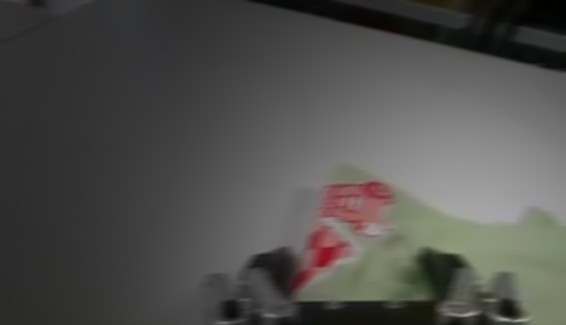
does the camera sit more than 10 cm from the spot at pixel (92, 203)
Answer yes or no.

yes

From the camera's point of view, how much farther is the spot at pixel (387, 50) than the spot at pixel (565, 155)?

14.5 cm

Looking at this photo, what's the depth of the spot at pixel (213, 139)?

33.7 cm

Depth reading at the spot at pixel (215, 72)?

42.1 cm

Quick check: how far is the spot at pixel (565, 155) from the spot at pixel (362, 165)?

23.0 cm

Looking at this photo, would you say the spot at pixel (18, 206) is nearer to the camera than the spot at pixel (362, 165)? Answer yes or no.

yes

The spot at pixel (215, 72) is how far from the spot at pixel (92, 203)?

19.7 cm

